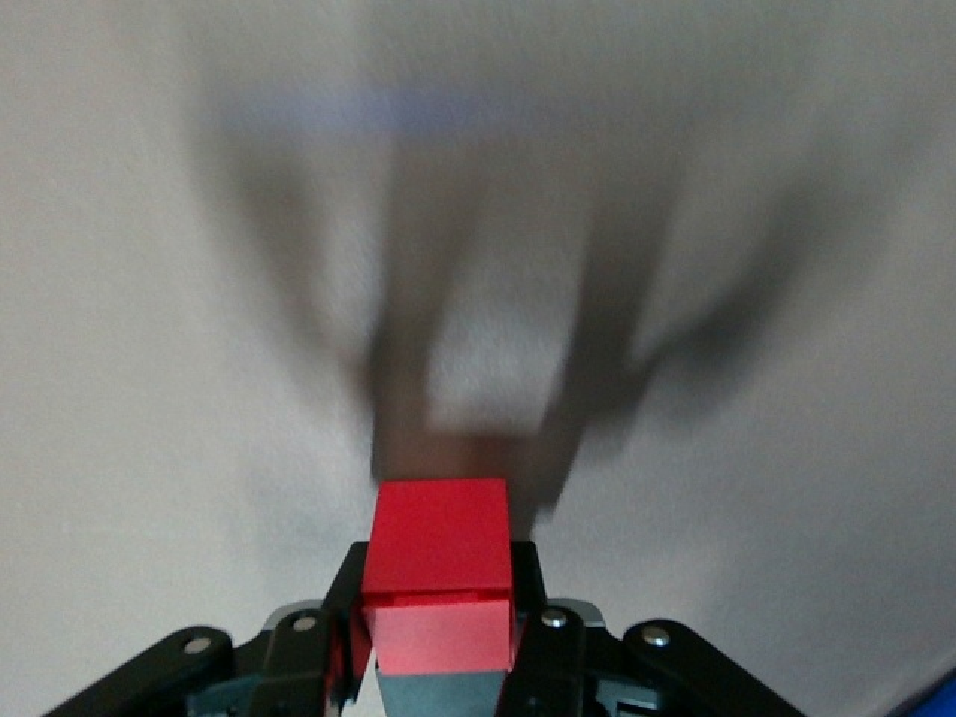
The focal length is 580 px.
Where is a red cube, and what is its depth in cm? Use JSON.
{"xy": [436, 586], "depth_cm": 13.0}
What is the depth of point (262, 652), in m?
0.114
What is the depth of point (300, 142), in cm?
11.2
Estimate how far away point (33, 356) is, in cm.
14.5
